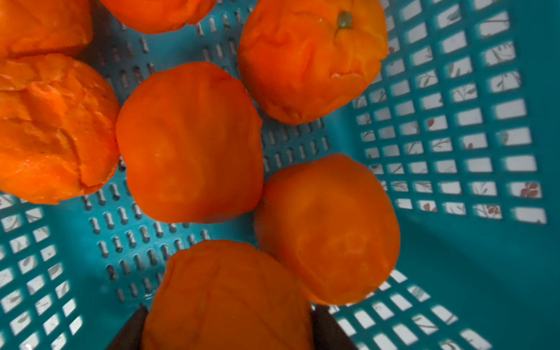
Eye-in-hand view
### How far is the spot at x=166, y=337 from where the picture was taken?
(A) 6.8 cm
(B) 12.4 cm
(A)

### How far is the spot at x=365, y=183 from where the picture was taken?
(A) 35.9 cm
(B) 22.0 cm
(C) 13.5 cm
(C)

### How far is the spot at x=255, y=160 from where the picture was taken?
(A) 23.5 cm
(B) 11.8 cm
(B)

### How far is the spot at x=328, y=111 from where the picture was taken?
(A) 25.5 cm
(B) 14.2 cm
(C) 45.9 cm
(B)

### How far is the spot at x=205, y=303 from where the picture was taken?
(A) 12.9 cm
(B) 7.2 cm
(B)

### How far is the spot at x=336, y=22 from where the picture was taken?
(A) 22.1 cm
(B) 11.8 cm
(B)

